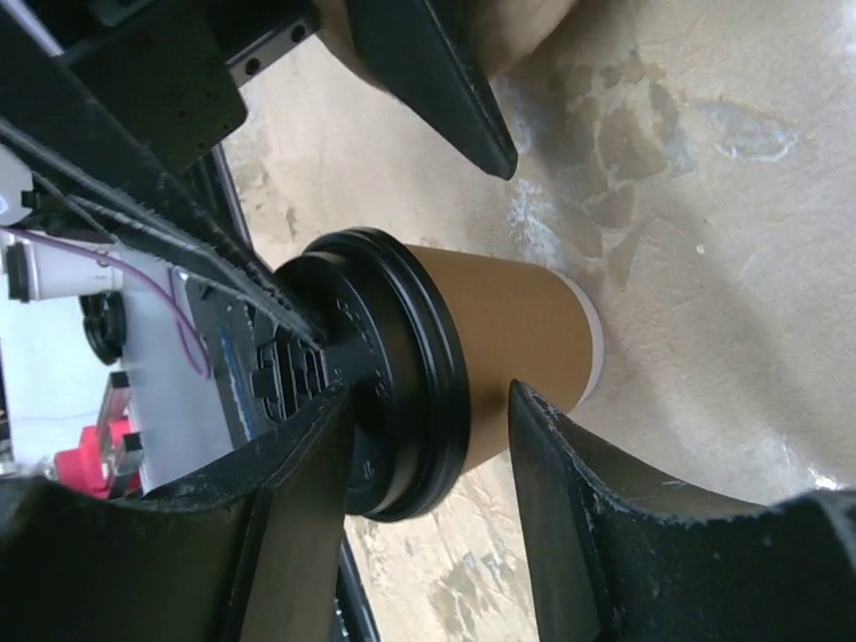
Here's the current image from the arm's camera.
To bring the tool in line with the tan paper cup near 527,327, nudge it right.
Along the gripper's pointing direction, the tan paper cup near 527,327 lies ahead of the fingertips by 2 centimetres.
